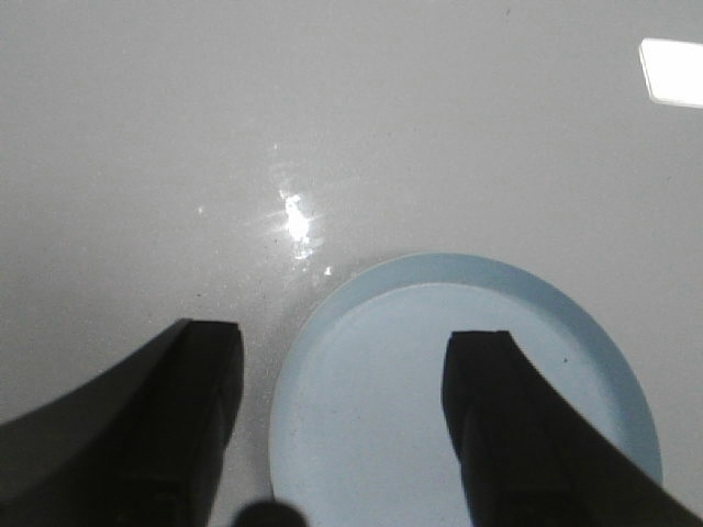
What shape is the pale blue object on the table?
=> It is round.
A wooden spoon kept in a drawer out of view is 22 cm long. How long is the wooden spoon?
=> 22 cm
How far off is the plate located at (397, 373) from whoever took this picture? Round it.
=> 28 cm
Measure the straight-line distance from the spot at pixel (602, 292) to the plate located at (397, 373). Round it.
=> 13 cm
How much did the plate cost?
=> I can't tell the plate's price from a photo.
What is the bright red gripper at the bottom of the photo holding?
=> The gripper is black, not red, and it doesn't appear to be holding anything.
